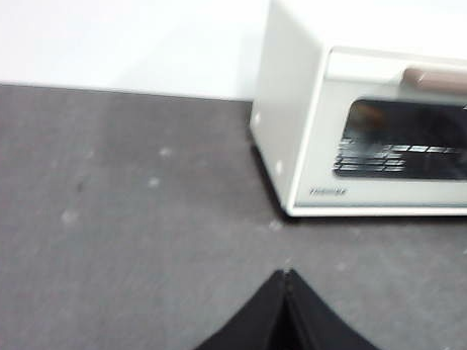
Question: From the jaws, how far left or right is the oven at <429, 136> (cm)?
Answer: The arm's lateral step to align the jaws with the oven at <429, 136> is 14.5cm to the right.

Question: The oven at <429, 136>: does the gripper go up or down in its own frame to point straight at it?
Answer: In the gripper's frame, pointing straight at the oven at <429, 136> requires the gripper to move down.

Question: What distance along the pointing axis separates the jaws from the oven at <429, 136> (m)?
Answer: Only counting the approach direction, the oven at <429, 136> is forward of the fingertip plane by 0.350m.

